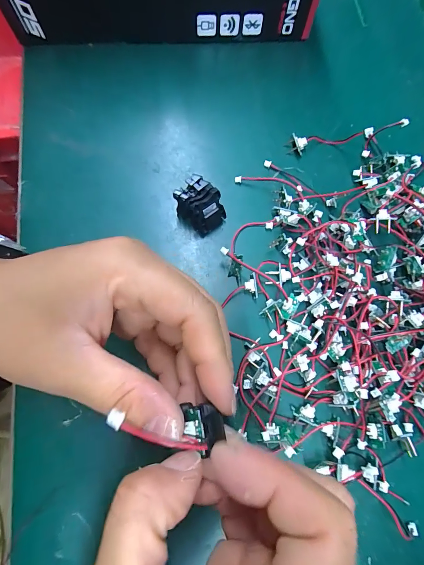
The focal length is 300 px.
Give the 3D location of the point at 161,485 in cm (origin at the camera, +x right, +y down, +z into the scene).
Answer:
(-1.7, 6.7, 9.9)

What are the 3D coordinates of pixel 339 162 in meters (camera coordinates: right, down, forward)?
(0.095, -0.089, 0.221)

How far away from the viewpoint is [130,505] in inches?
3.67

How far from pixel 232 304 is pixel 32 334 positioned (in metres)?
0.119

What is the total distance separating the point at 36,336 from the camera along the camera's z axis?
0.355 feet

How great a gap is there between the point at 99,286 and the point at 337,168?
19.3cm

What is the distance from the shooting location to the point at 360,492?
165mm

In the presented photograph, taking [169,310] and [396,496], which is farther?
[396,496]

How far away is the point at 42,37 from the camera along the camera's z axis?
241 mm

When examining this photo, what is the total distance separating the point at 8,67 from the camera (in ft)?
2.472

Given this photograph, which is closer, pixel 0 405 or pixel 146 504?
pixel 146 504

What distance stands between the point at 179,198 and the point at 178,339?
9.3 cm

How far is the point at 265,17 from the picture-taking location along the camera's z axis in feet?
0.778

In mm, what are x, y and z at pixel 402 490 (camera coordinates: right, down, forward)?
(104, 114, 164)

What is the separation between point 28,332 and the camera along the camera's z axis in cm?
10.8

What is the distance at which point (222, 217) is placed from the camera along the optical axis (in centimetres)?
20.3

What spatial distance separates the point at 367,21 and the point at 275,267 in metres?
0.255

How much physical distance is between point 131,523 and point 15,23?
0.333m

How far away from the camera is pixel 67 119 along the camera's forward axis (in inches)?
8.75

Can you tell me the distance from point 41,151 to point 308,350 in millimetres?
227

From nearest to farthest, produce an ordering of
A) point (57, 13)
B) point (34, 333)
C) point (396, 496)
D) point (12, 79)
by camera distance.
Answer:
point (34, 333), point (396, 496), point (57, 13), point (12, 79)

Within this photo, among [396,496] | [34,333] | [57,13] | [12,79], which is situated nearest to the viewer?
[34,333]

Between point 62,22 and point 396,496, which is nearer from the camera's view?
point 396,496
